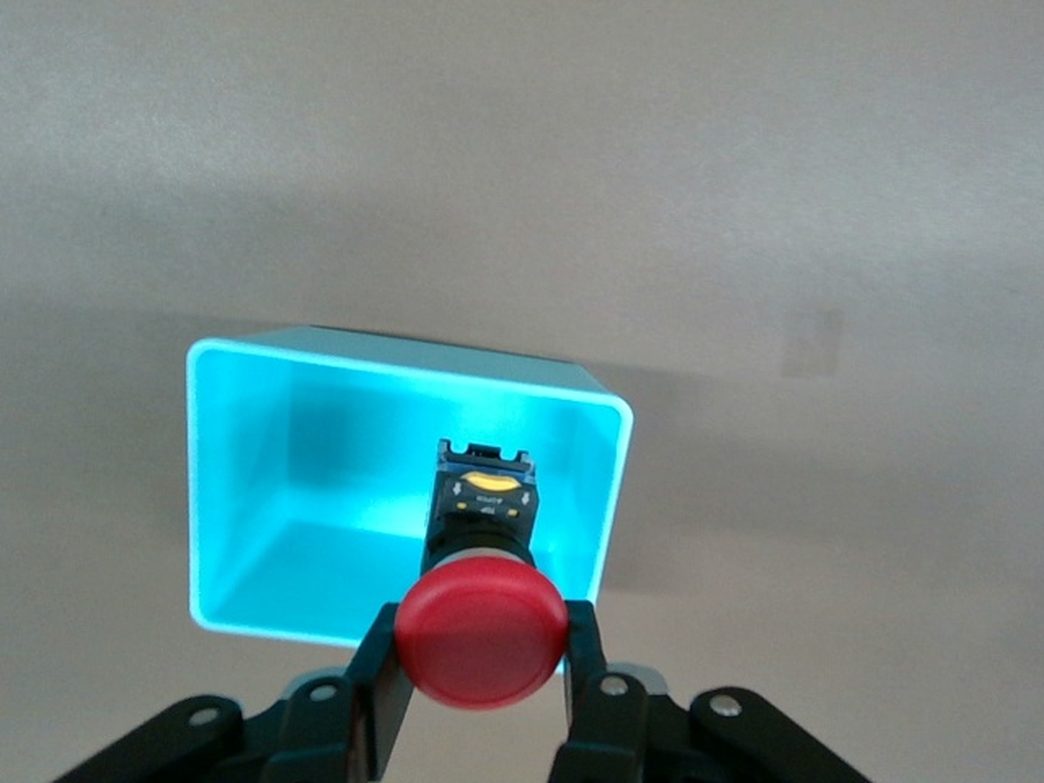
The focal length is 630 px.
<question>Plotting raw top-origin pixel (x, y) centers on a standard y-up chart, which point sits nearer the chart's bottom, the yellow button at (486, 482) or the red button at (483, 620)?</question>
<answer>the yellow button</answer>
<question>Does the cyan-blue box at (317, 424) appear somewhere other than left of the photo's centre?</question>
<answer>no</answer>
